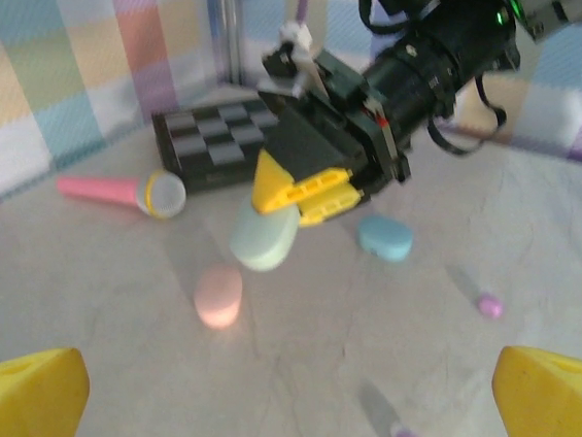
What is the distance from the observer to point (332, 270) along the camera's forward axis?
1.352 ft

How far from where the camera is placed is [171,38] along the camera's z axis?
0.71 metres

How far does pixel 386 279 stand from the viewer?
1.316 feet

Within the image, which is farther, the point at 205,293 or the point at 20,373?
the point at 205,293

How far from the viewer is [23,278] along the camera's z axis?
1.329 feet

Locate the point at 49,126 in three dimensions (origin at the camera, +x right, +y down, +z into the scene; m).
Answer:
(-0.340, -0.130, 0.563)

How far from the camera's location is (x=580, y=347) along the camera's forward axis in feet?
1.11

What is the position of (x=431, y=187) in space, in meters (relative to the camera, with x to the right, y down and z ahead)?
(0.183, -0.041, 0.531)

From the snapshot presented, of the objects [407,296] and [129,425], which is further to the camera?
[407,296]

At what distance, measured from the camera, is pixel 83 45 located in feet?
1.88

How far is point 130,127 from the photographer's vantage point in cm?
68.8

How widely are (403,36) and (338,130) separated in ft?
0.28

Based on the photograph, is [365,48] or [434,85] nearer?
[434,85]

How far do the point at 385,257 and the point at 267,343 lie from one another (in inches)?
6.06

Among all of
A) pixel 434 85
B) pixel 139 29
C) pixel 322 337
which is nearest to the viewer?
pixel 434 85

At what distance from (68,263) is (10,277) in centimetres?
5.5

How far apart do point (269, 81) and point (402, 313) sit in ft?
0.77

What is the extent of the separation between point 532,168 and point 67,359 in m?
0.62

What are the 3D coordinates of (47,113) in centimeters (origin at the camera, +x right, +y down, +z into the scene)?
(-33.9, -14.6, 55.5)

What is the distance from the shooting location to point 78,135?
1.992 ft

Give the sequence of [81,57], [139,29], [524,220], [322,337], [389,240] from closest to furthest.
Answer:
[322,337], [389,240], [524,220], [81,57], [139,29]

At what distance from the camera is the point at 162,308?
37.4cm

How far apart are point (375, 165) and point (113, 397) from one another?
261 mm
